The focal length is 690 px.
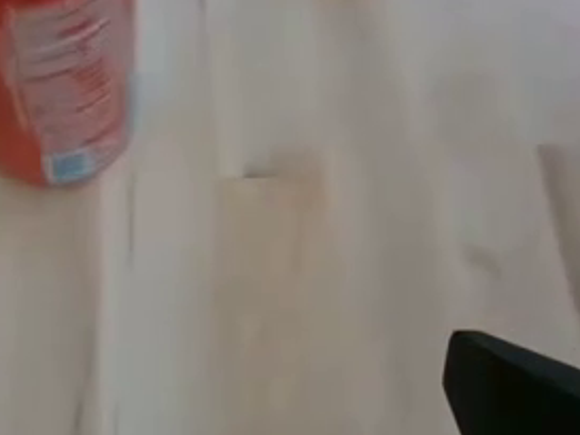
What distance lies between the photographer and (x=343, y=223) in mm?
276

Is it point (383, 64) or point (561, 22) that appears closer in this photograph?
point (383, 64)

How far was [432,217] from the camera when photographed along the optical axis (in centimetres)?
28.4

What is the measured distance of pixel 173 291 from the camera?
0.251 meters

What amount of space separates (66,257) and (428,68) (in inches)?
6.84

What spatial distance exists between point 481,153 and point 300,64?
0.271 ft

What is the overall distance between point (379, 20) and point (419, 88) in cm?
3.8

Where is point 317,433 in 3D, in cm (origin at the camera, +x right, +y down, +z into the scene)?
(0.9, 7.5, 24.0)

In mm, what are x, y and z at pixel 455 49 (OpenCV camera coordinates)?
(70, -73, 322)

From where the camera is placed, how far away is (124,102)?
236 millimetres

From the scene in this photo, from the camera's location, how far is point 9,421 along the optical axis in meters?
0.220

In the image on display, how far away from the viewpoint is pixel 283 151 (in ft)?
0.933

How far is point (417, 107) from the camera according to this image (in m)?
0.305

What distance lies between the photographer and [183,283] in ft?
0.830

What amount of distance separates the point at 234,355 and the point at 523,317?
0.109 m

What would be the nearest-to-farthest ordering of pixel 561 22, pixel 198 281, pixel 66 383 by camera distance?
pixel 66 383, pixel 198 281, pixel 561 22

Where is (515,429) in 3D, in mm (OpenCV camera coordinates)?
(29, 28, 96)

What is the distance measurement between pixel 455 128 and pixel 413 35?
1.93 inches

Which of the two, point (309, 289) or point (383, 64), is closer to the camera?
point (309, 289)

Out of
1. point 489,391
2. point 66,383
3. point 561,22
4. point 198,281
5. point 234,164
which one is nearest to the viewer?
point 489,391

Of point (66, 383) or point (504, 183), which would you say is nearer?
point (66, 383)

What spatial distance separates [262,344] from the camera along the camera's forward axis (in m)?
0.249

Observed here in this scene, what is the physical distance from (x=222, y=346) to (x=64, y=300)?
5.9 cm
